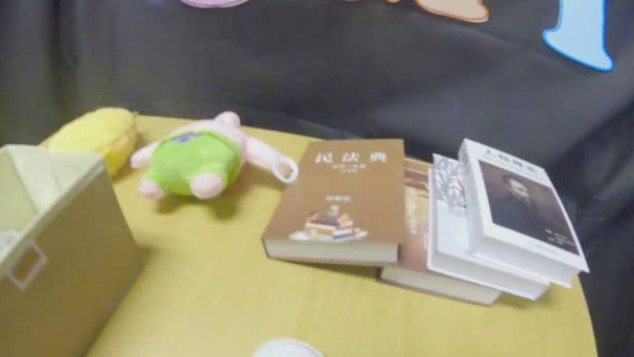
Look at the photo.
camera-to-point x=261, y=119 distance (cm): 84
camera-to-point x=478, y=280 distance (cm): 36
camera-to-point x=204, y=55 distance (cm): 77
camera-to-point x=222, y=343 distance (cm): 30
